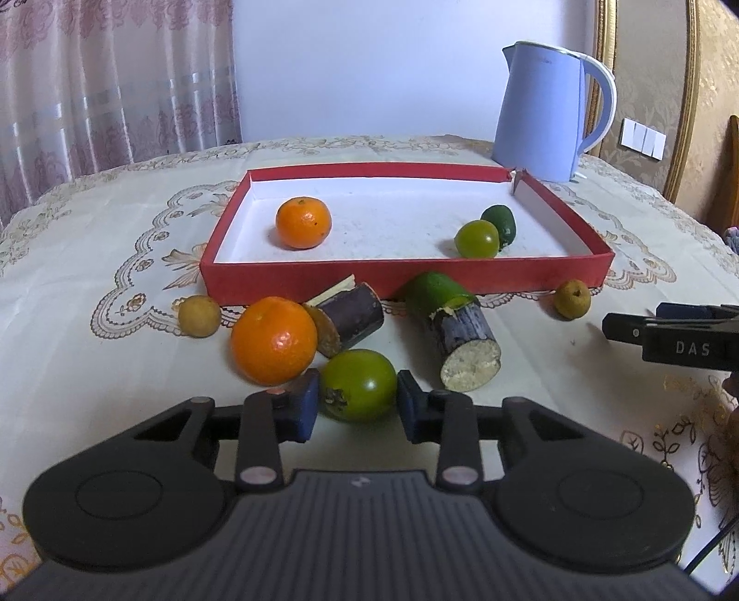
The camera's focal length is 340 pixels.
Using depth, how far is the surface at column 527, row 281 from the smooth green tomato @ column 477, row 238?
5.0 cm.
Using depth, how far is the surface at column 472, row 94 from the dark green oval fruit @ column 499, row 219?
91.3 cm.
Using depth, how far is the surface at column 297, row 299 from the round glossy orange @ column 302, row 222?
6.7 cm.
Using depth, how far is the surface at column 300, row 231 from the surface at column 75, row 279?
21.8 cm.
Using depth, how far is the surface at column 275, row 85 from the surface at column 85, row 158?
69.9 cm.
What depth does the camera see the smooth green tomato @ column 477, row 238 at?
24.6 cm.
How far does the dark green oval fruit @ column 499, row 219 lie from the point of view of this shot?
27.5 cm.
